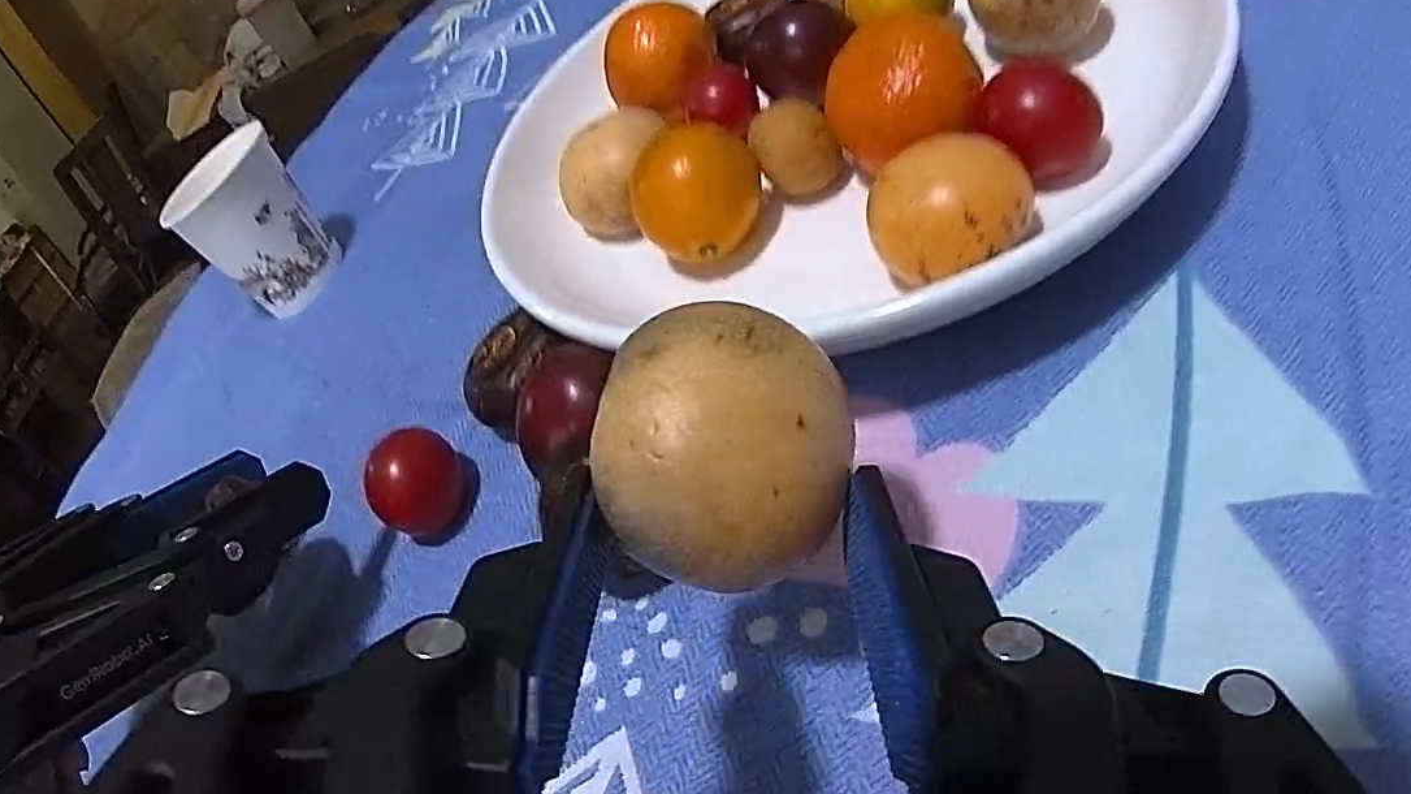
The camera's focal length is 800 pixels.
<question>In this picture, how far from the camera is the pale round fruit near 596,165? (Unit: millimeters) No need to be exact.</question>
<answer>around 251 millimeters</answer>
<question>Does the tan round fruit near 719,430 measure less than 80 millimeters from side to side? Yes or no?</question>
<answer>yes</answer>
<question>Which object, the white plate or the tan round fruit near 719,430, has more distance to the camera?</question>
<answer>the white plate</answer>
